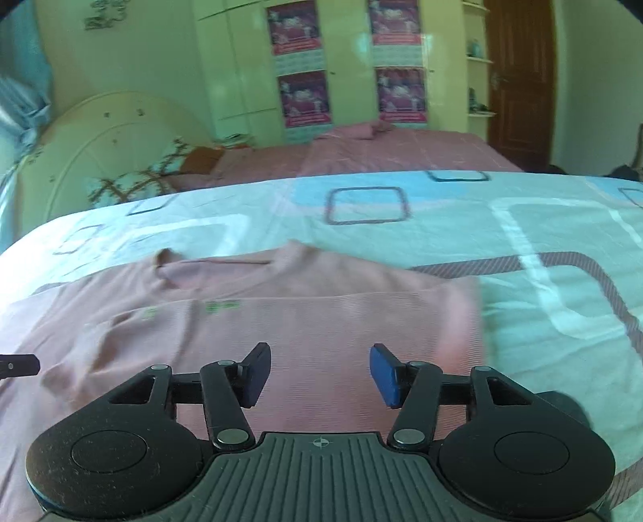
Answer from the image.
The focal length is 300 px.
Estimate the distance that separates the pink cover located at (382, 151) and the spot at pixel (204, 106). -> About 1.69 meters
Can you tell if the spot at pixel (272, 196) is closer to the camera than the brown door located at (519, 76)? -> Yep
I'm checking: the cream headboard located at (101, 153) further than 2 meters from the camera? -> Nope
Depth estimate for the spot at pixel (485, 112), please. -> About 2.10 meters
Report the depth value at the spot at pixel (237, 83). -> About 2.04 meters
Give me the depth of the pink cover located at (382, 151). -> About 1.34 meters
